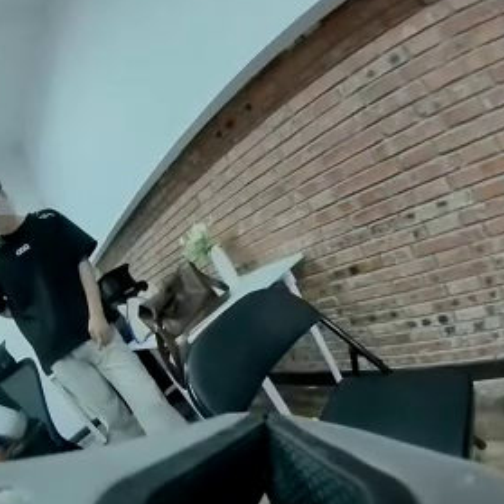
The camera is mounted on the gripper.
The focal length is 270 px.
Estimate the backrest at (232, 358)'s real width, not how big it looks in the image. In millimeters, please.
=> around 176 mm
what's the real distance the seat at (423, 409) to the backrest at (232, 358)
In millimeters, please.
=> around 451 mm
